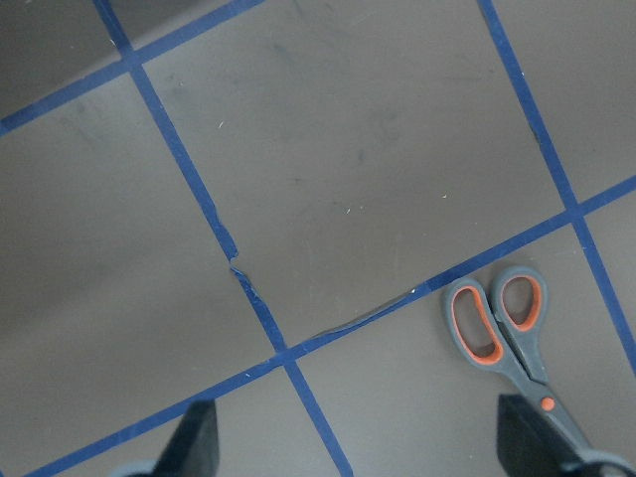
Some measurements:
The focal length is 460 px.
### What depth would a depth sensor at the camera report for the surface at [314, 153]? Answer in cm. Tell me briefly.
33.0 cm or so.

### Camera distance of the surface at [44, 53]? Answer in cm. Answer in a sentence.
It's roughly 31.6 cm from the lens.

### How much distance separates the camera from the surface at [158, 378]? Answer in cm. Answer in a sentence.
I'd say 34.4 cm.

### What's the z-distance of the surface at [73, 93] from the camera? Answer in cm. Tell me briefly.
About 31.9 cm from the camera.

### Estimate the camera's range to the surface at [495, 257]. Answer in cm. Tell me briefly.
Looks like 34.3 cm.

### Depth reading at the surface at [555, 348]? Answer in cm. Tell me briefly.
35.2 cm or so.

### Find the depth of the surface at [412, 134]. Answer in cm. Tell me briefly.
About 33.0 cm.

